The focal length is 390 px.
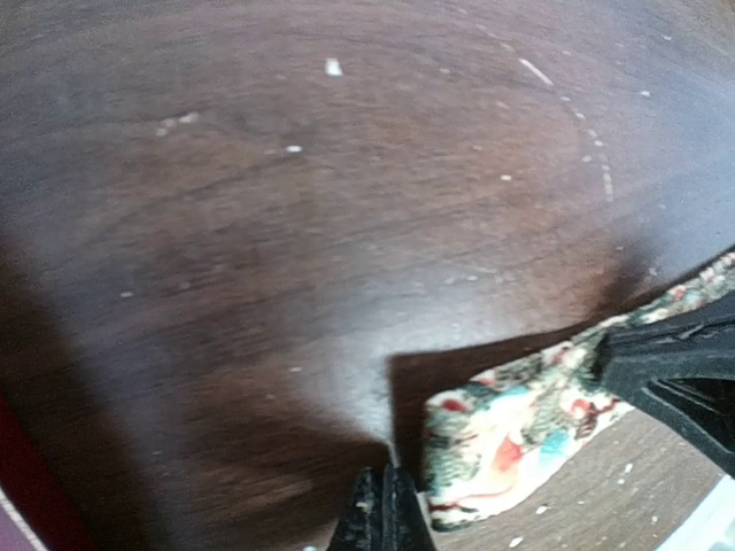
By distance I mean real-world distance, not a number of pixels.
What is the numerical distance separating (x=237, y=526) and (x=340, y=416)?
0.043m

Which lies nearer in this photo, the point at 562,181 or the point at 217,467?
the point at 217,467

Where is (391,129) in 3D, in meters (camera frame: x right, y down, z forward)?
(0.003, -0.036, 0.084)

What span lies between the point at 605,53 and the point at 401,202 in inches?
3.94

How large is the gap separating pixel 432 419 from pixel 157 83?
102 mm

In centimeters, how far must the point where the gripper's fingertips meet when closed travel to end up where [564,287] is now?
7.7

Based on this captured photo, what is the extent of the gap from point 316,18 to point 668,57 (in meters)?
0.156

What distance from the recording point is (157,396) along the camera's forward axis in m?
0.075

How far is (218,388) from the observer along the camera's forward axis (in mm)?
79

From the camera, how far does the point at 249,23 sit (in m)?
0.070

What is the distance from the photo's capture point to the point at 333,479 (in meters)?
0.091

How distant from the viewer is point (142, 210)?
2.74 inches

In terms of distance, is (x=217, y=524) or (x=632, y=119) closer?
(x=217, y=524)

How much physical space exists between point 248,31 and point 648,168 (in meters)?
0.139

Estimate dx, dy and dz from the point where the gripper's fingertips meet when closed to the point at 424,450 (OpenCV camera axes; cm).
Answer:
(1.2, -0.7, 0.5)

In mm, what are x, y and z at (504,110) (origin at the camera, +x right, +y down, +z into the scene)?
(34, -47, 93)

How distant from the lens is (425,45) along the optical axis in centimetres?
8.4

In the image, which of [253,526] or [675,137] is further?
[675,137]

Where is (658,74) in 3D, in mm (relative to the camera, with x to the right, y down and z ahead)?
(117, -89, 115)

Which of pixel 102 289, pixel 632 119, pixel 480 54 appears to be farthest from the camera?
pixel 632 119

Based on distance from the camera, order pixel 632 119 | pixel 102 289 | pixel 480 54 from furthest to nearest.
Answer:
pixel 632 119 → pixel 480 54 → pixel 102 289

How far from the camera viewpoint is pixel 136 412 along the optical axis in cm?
7.4

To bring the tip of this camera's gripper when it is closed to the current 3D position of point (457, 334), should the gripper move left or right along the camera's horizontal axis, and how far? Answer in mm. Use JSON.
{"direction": "right", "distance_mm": 19}

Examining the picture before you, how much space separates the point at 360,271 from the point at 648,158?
11.9 centimetres

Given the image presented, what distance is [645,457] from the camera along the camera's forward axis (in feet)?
0.470

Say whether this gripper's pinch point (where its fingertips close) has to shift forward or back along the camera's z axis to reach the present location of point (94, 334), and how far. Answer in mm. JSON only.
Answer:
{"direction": "back", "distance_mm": 25}

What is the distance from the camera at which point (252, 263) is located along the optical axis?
0.258 ft
